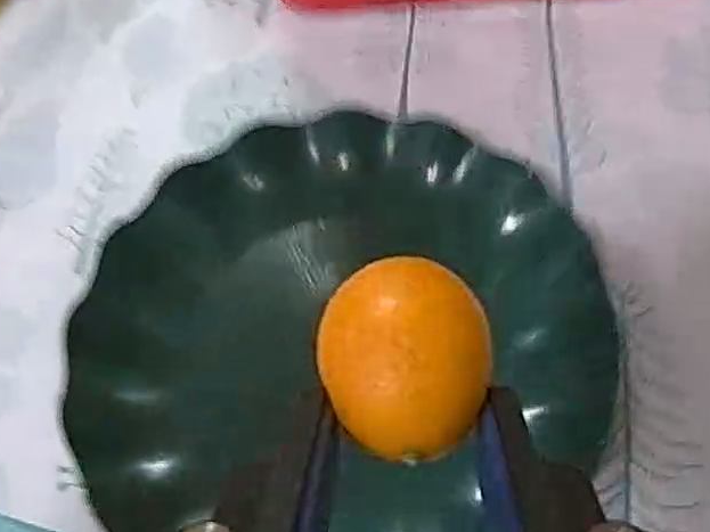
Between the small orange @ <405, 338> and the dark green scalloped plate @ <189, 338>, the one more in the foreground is the small orange.
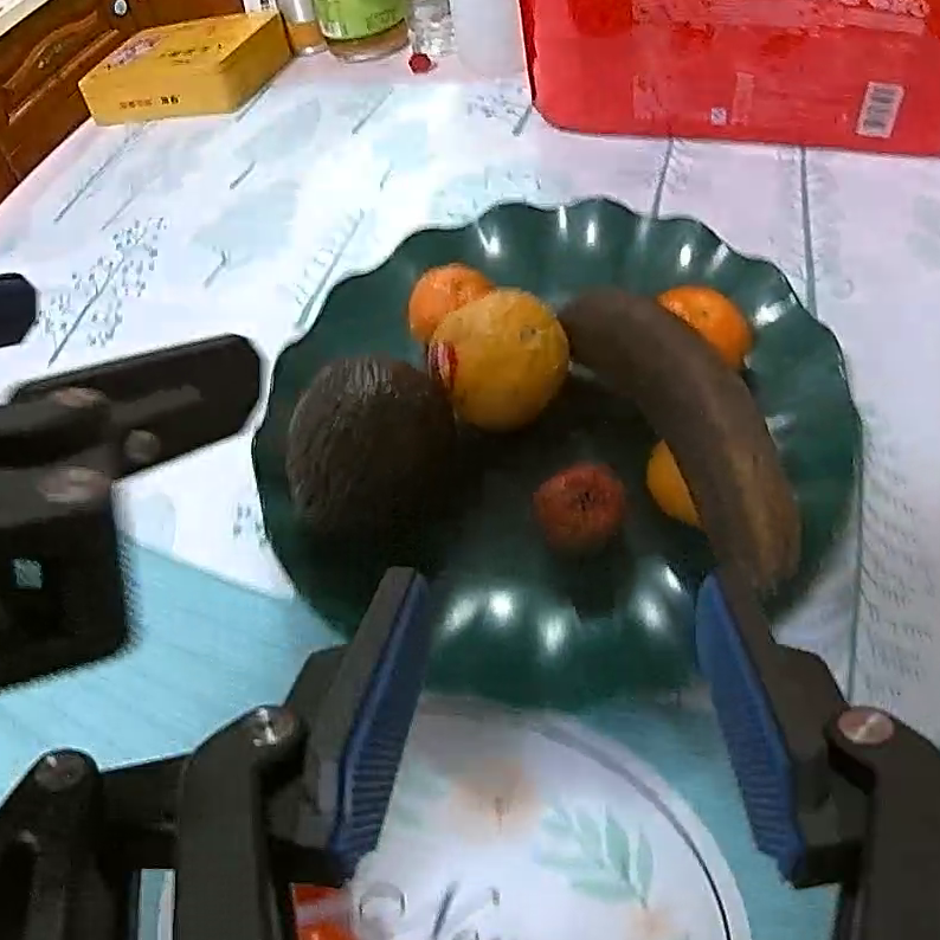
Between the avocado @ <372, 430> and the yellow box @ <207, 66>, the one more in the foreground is the avocado.
